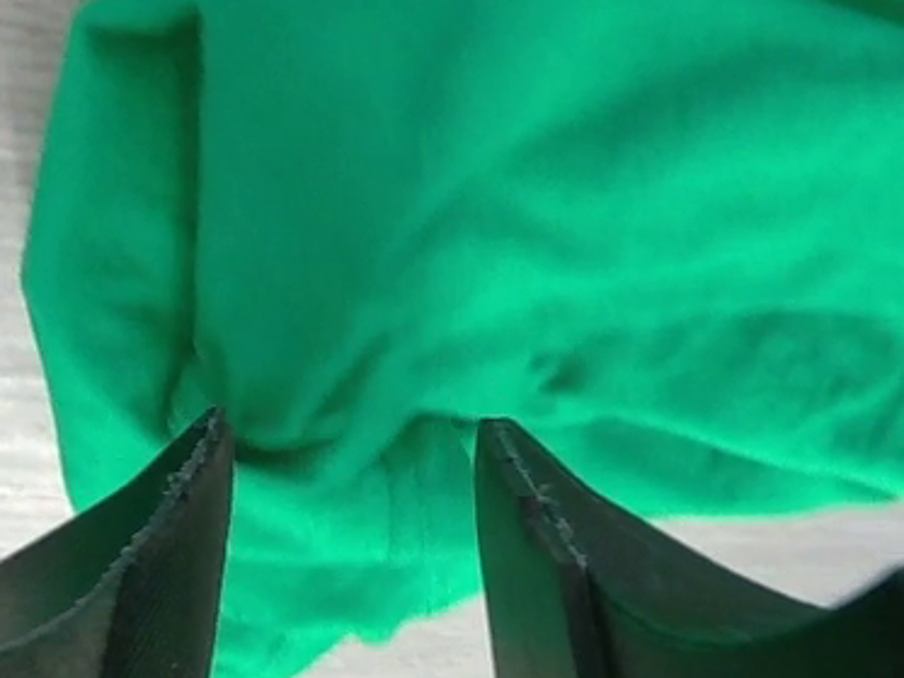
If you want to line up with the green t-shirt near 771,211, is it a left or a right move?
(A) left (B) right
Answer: (B) right
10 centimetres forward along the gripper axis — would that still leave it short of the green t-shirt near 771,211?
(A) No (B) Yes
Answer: (A) No
